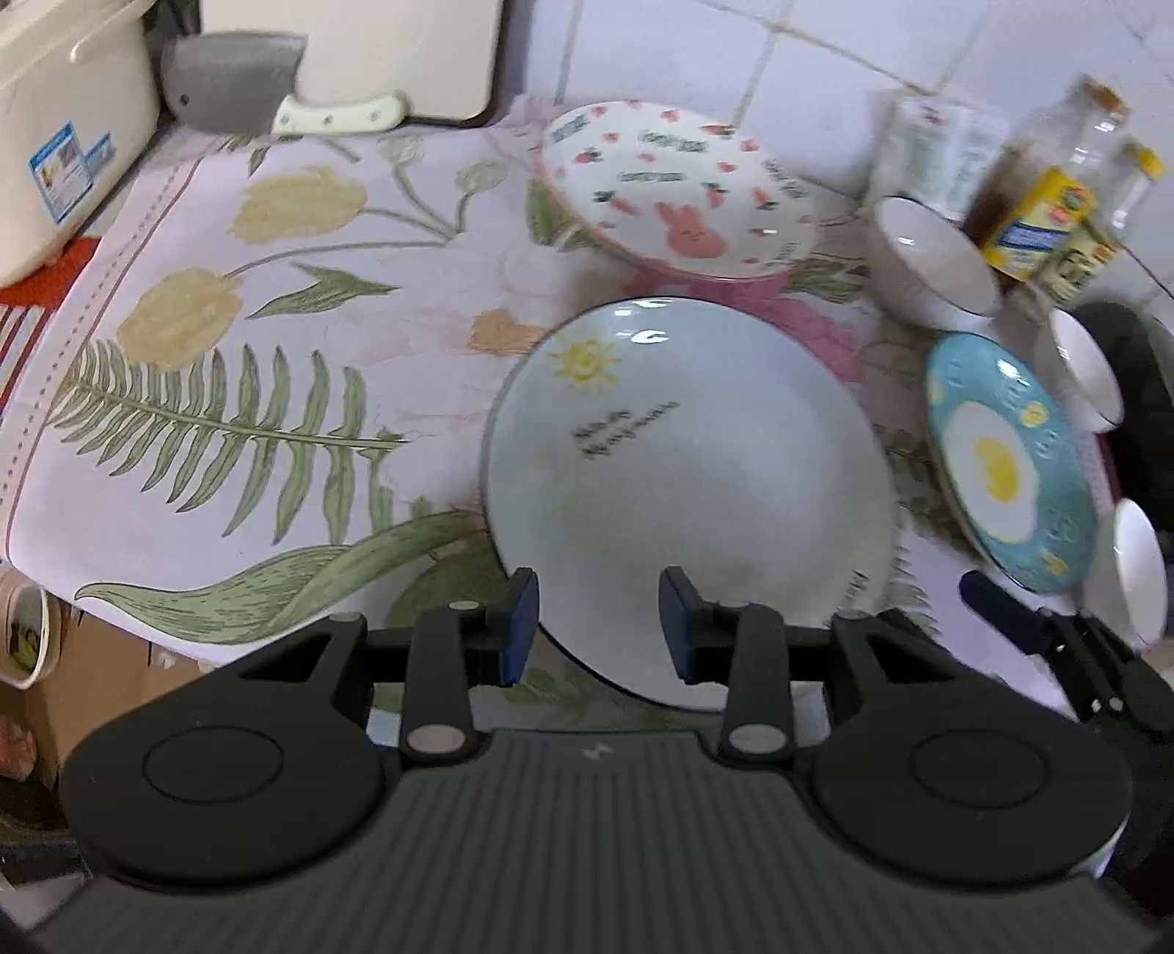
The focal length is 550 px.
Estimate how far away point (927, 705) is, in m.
0.060
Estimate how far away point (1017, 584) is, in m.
0.257
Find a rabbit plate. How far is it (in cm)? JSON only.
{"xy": [670, 187], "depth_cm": 36.8}
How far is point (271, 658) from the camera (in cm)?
7.4
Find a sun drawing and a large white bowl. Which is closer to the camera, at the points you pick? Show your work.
Sun drawing: pixel (588, 362), depth ≈ 25.5 cm
Large white bowl: pixel (963, 296), depth ≈ 35.2 cm
Compare the depths: 25.5 < 35.2
Closer: sun drawing
